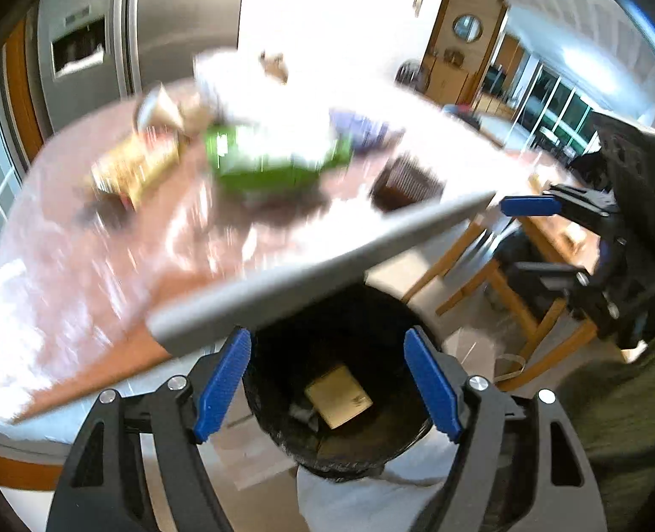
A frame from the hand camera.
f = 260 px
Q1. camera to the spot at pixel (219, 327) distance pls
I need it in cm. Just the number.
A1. 10.3

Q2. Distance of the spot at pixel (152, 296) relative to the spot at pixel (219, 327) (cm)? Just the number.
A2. 4.2

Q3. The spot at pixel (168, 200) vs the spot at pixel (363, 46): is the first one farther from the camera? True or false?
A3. False.

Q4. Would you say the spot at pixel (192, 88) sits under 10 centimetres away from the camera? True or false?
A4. False.

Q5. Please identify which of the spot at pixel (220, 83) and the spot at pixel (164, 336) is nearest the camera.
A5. spot at pixel (164, 336)

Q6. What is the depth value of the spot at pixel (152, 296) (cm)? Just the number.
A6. 10.8

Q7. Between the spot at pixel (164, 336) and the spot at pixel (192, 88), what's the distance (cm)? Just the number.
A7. 38.8

